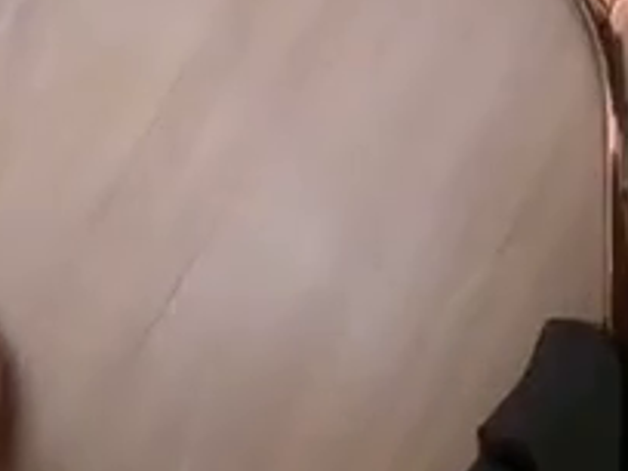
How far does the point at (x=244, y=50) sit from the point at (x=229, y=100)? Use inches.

about 0.2 in

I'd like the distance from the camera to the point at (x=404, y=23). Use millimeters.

about 111 mm

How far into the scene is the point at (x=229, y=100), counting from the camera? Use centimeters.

about 11.5 cm

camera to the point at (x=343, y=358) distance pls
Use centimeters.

about 11.2 cm

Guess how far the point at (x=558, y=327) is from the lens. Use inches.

about 4.1 in

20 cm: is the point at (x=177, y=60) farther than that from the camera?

no

